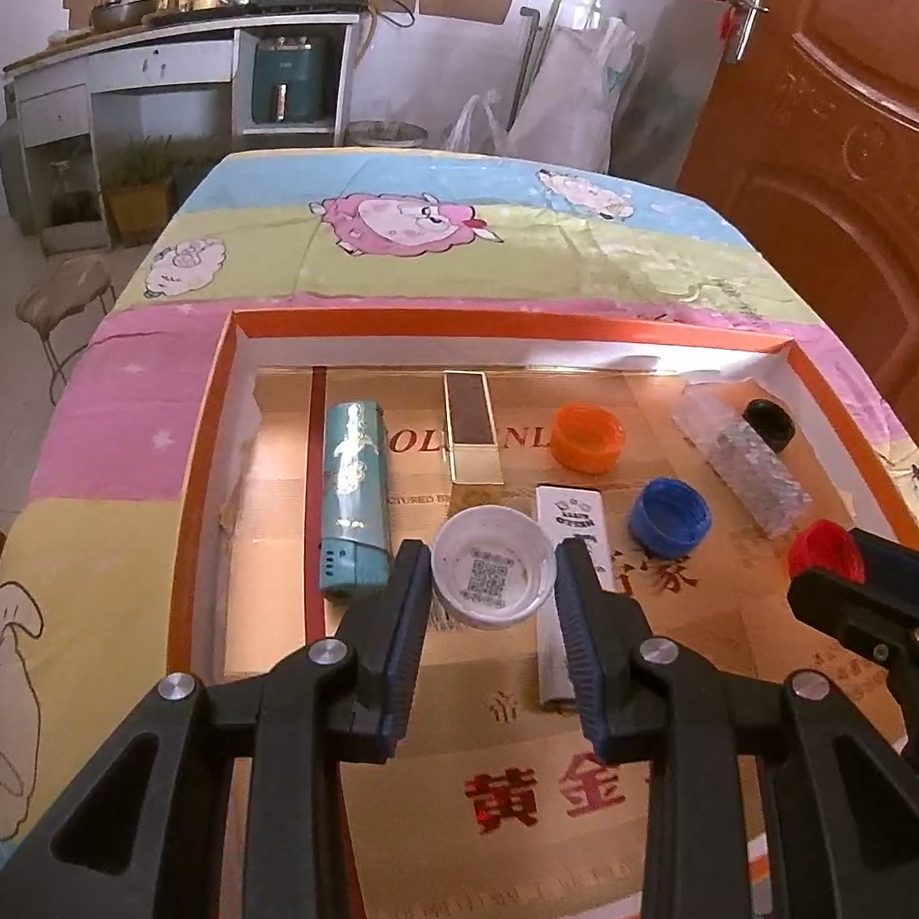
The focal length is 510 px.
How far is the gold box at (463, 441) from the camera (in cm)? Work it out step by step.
Real size ≈ 1.8 cm
Endpoints: (446, 443), (496, 439)
Size in pixels = √((496 - 446)² + (443 - 439)²) = 50 px
Depth = focal length × real size / size in pixels = 510 × 1.8 / 50 = 18.4 cm
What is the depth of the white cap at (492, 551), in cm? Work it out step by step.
Real size ≈ 3.1 cm
Endpoints: (489, 505), (498, 629)
Size in pixels = √((498 - 489)² + (629 - 505)²) = 124 px
Depth = focal length × real size / size in pixels = 510 × 3.1 / 124 = 12.8 cm
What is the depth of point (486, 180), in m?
0.417
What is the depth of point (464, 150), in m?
1.071
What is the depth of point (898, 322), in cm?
50.1
